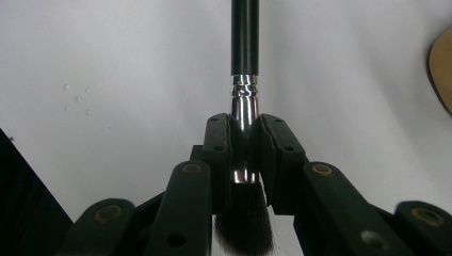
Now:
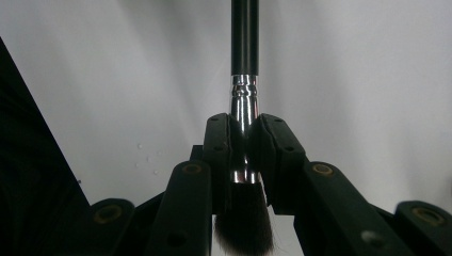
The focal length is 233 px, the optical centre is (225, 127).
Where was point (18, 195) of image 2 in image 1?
out of view
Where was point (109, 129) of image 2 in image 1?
[25, 69]
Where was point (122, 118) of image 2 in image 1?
[36, 55]
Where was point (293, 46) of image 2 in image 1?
out of view
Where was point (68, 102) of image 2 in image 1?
out of view
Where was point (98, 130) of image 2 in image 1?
[14, 73]
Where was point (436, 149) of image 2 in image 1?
[393, 22]
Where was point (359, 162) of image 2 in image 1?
[308, 54]
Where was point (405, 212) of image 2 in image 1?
on the gripper
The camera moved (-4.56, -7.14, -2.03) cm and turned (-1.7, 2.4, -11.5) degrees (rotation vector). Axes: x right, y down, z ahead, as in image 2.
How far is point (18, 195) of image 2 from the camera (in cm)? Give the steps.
Match in image 1: out of view, so can't triangulate
Depth by eye ≈ 24.6 cm
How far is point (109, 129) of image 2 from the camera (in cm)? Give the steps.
Match in image 1: (25, 69)
Lens distortion: small
Without the rotation = (25, 69) rotated by (1.7, -2.4, 11.5) degrees = (22, 18)
Disparity in y = 18 - 129 = -111 px
Pixels from centre = 18 - 127 = -109 px
Depth = (focal length * move down - pixels from centre * move ahead) / disparity = (233 * (-7.14) - (-109) * (-2.03)) / (-111) = (-1663.62 - 221.27) / (-111) = -1884.89 / (-111) = 17.0 cm
